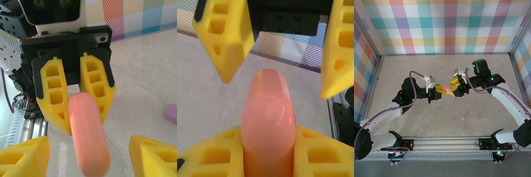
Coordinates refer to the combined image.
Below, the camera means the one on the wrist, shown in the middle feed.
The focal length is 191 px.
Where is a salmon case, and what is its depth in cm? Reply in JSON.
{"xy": [267, 123], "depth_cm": 6.3}
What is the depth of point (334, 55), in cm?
9.2
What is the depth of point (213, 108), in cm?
45.2
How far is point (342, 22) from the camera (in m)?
0.096
